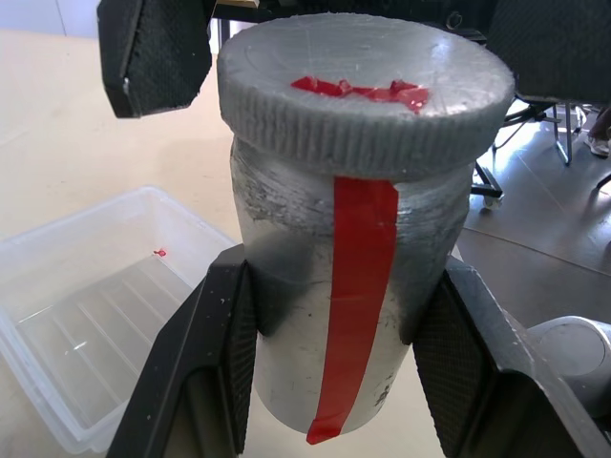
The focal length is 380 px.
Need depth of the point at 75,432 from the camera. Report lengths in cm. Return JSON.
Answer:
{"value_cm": 14.1}
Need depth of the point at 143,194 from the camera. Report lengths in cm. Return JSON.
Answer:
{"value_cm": 24.8}
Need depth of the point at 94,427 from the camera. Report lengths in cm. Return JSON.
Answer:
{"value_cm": 13.9}
